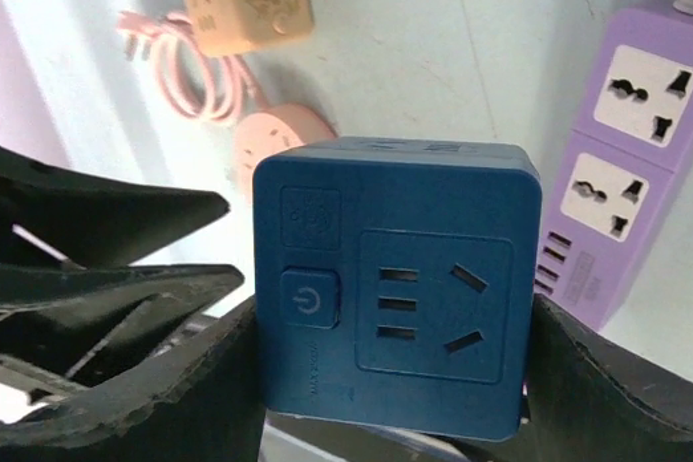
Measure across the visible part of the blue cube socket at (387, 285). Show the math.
Physical size: about 5.6 cm
Opposite edges: (255, 277), (531, 294)
Apparent size = sqrt((531 - 255)^2 + (294 - 277)^2) = 277 px
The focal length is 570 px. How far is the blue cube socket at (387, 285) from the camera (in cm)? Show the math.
Distance from the camera = focal length * physical size / apparent size = 570 * 5.6 / 277 = 11.5 cm
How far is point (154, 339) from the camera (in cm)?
25.4
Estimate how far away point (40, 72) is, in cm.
71.2
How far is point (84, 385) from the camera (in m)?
0.238
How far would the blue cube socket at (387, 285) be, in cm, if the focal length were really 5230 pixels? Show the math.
Distance from the camera = focal length * physical size / apparent size = 5230 * 5.6 / 277 = 105.7 cm
